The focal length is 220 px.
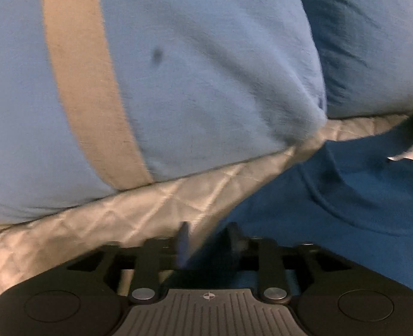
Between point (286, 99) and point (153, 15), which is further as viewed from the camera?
point (286, 99)

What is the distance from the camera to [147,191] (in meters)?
0.212

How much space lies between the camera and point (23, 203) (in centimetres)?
18.1

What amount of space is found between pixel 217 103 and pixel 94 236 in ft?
0.543

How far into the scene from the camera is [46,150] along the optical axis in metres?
0.155

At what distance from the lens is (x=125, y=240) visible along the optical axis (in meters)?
0.182

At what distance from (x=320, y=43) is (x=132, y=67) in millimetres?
175

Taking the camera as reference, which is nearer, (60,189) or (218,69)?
(218,69)

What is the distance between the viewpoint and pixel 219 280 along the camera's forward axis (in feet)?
0.399

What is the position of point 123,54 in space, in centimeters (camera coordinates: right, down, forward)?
(-5.9, -8.2, 13.7)

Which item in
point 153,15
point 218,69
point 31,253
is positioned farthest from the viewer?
point 31,253

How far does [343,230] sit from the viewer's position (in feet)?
0.416

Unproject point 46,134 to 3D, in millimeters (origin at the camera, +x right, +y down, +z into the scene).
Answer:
(-133, -29, 147)

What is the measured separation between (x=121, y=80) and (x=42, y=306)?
147 mm

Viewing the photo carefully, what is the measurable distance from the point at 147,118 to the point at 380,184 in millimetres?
195

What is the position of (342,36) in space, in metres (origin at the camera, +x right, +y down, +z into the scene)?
(0.133, -0.133, 0.161)

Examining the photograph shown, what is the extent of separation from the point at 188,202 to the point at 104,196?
9.4cm

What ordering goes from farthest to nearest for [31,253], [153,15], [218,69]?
[31,253]
[218,69]
[153,15]

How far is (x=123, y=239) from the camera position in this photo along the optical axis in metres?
0.183

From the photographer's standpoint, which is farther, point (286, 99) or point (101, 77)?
point (286, 99)

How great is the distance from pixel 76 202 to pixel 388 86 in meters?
0.390

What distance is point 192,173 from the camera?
21.4cm

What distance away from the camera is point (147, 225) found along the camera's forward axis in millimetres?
188
